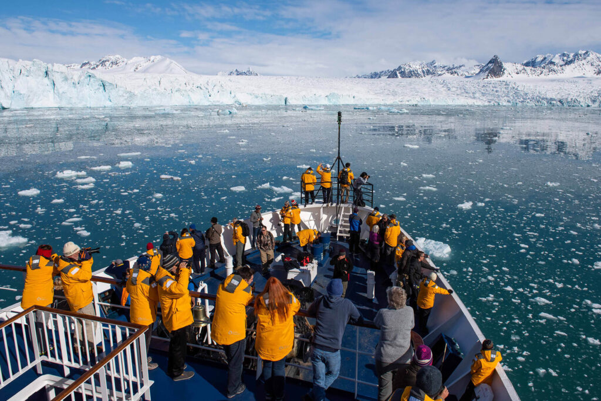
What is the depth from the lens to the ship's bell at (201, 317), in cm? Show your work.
Edges: (200, 304), (200, 327)
Physical size across the view ≈ 30.4 cm
Size in the image = 327 - 304 = 23 px
Focal length ≈ 370 px
Depth = focal length · physical size / size in the image = 370 · 30.4 / 23 = 489.0 cm
